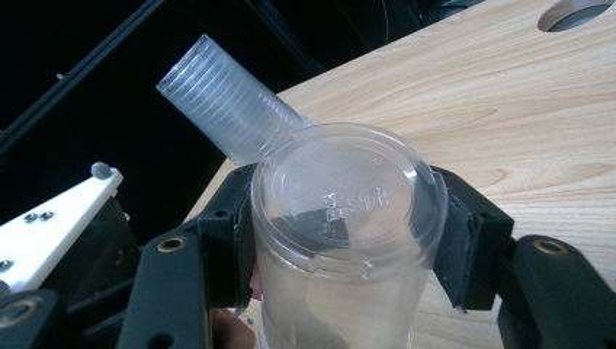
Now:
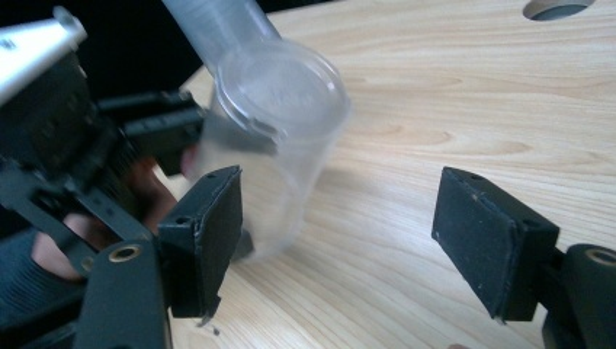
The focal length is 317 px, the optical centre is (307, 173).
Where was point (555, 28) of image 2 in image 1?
[583, 33]
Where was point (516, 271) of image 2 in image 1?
on the gripper
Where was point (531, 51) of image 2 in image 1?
[565, 62]
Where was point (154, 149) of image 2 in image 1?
moved
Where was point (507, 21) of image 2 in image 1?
[525, 39]
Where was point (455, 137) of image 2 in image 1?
[513, 172]
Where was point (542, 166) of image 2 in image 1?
out of view
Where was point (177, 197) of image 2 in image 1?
hidden
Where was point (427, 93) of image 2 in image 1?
[463, 131]
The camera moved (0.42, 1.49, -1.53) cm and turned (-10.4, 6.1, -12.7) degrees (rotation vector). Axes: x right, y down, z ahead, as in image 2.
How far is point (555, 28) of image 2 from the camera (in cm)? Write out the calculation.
Match in image 1: (583, 33)
Lens distortion: small
With the camera's turn undone = (583, 33) rotated by (10.4, -6.1, 12.7) degrees = (576, 38)
Parallax in x = 576 - 555 = 21 px
Pixels from centre = 576 - 307 = 269 px
Depth = (focal length · move right - pixels from centre · move ahead) / parallax = (317 · 0.42 - 269 · (-1.53)) / 21 = (133.14 - (-411.57)) / 21 = 544.71 / 21 = 25.9 cm
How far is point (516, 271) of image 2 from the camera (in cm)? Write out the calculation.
Match in image 1: it moves with the camera, so can't triangulate
Depth by eye ≈ 7.1 cm
